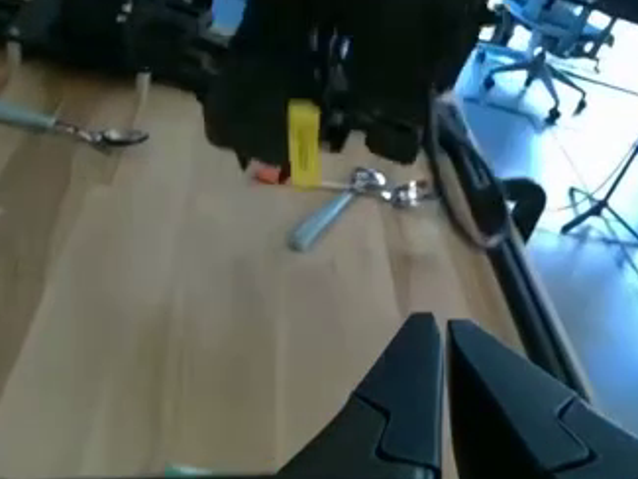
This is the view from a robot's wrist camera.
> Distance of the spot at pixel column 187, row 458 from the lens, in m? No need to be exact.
Roughly 0.33 m from the viewpoint.
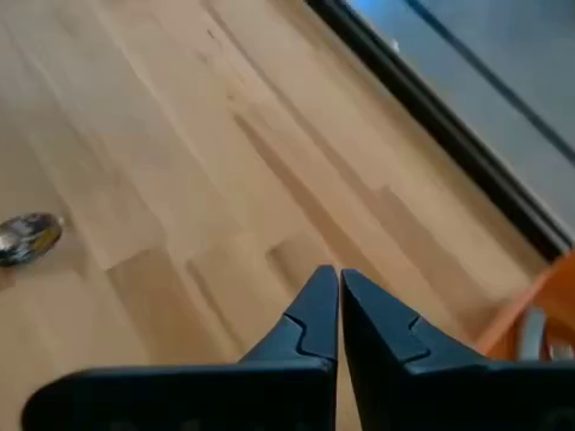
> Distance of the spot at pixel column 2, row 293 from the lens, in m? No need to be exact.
Roughly 0.24 m from the viewpoint.
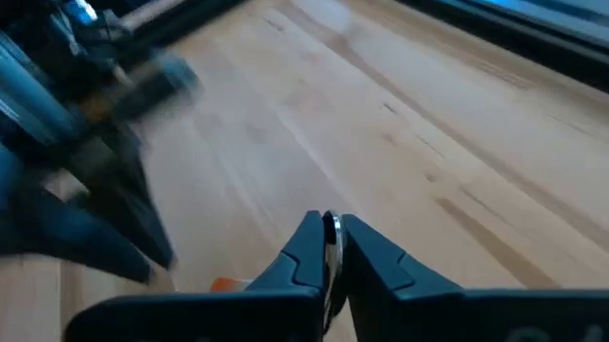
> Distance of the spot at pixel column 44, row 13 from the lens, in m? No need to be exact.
Roughly 0.37 m from the viewpoint.
